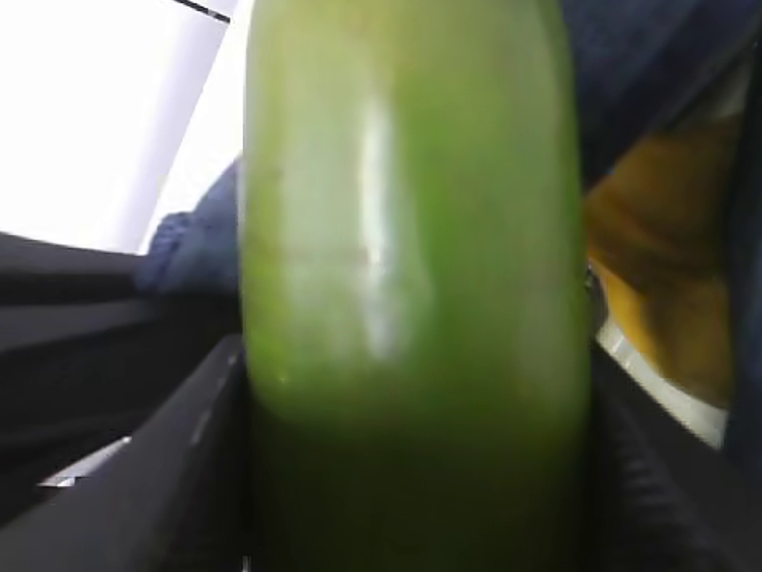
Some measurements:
range to the cucumber at (416, 329) from gripper tips (m): 0.040
